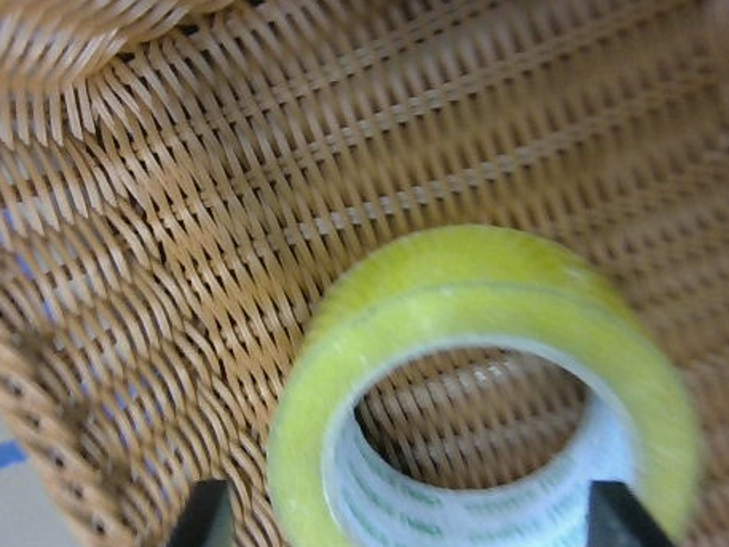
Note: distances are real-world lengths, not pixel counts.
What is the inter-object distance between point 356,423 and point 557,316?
89 mm

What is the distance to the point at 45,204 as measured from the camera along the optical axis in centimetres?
20.6

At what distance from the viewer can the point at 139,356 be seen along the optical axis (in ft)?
0.73

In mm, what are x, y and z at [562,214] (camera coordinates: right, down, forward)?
(60, -18, 224)

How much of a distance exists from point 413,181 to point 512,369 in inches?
2.72

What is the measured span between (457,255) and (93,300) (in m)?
0.11

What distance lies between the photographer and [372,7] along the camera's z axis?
0.21 metres

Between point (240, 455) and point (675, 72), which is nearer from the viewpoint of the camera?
point (675, 72)

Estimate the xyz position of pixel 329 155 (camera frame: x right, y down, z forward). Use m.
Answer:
(-0.011, -0.036, 0.223)

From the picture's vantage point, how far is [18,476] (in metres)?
0.28

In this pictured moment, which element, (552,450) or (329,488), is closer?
(329,488)

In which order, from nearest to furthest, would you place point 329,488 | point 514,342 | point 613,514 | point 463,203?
point 613,514 → point 514,342 → point 329,488 → point 463,203

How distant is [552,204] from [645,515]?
0.347 ft

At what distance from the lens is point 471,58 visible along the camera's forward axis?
212 mm

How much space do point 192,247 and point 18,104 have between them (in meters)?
0.07

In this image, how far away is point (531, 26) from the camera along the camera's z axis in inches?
8.20

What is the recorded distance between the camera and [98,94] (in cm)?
21.9

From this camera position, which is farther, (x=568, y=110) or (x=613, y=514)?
(x=568, y=110)

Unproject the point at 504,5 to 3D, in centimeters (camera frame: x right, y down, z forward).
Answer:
(4.0, -7.6, 20.7)

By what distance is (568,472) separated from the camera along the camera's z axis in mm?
239

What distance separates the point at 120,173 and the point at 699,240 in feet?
0.58

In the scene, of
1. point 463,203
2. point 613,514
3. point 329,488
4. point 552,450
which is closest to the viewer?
point 613,514

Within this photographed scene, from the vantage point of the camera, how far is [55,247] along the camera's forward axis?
0.680 feet
